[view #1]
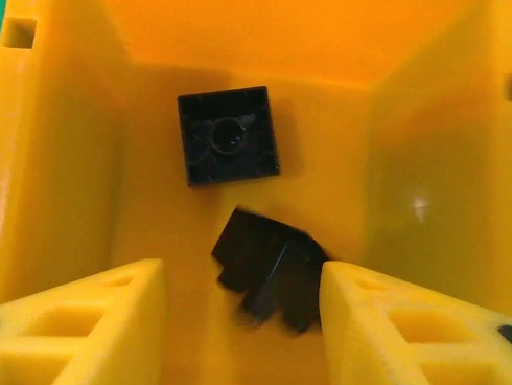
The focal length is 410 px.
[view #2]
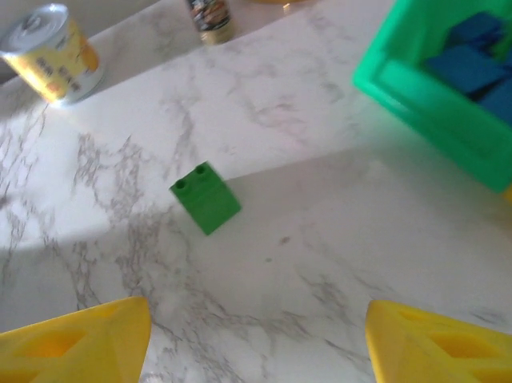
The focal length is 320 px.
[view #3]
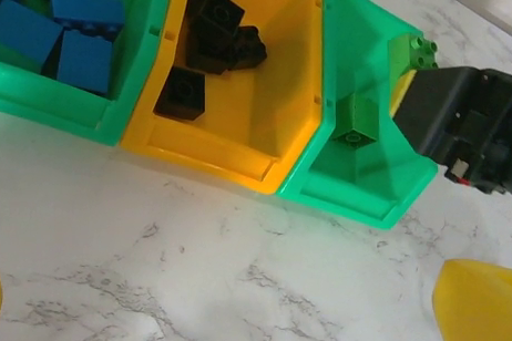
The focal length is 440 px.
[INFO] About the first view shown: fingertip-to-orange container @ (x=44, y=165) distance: 2.1 inches
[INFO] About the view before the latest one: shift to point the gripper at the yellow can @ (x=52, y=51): left 7.5 inches and up 2.8 inches
